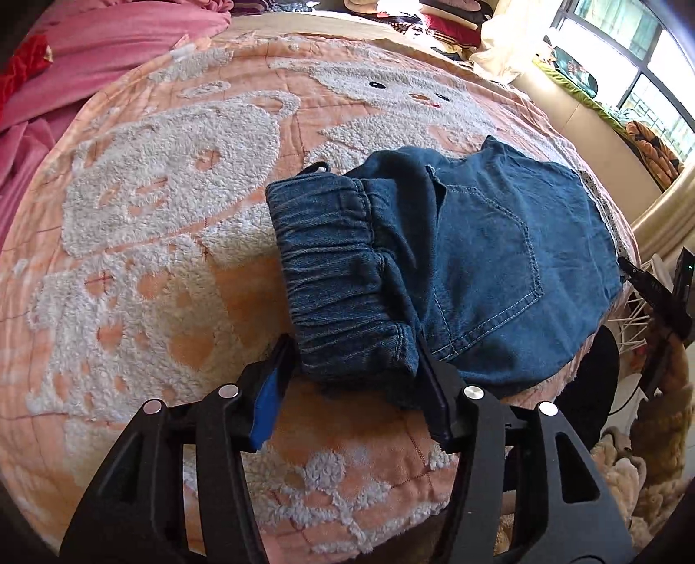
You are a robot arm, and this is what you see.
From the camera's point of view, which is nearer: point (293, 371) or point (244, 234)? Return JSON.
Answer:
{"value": "point (293, 371)"}
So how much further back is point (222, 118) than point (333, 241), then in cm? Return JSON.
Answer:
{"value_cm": 9.8}
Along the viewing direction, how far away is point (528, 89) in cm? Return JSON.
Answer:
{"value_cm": 119.9}
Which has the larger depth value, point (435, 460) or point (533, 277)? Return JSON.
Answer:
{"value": "point (533, 277)"}
